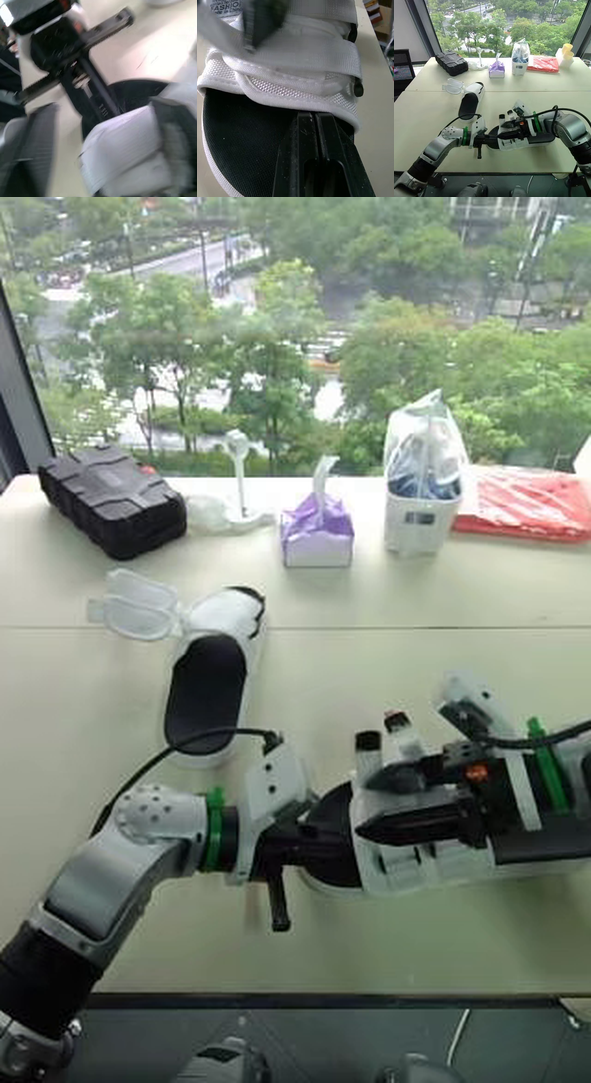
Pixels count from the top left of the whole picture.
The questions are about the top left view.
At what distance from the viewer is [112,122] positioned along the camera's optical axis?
0.391 feet

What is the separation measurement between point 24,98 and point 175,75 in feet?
0.43

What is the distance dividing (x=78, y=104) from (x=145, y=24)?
12.6cm

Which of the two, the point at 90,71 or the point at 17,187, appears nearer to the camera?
the point at 17,187

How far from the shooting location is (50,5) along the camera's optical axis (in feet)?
0.32

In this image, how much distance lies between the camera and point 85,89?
0.15m

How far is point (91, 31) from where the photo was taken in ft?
0.48

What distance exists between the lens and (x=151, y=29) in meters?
0.20

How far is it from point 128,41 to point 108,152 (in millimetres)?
136

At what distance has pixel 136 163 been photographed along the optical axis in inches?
4.20

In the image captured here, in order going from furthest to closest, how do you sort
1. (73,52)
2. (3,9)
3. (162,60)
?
(162,60), (73,52), (3,9)

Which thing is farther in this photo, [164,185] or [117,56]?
[117,56]

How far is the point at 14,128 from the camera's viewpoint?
37.7cm

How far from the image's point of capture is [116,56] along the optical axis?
0.677 ft

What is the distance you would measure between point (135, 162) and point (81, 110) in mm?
54

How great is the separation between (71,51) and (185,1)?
145 mm

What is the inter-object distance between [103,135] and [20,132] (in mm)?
54

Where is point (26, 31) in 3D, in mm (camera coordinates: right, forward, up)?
(-45, 118, 42)

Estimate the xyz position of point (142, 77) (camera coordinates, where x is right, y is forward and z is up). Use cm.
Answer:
(4.2, 18.7, 2.1)

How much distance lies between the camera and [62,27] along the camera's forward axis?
0.451ft

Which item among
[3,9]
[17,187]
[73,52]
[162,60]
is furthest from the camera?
[162,60]

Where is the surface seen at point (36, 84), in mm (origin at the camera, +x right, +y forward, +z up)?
(-51, 158, 12)
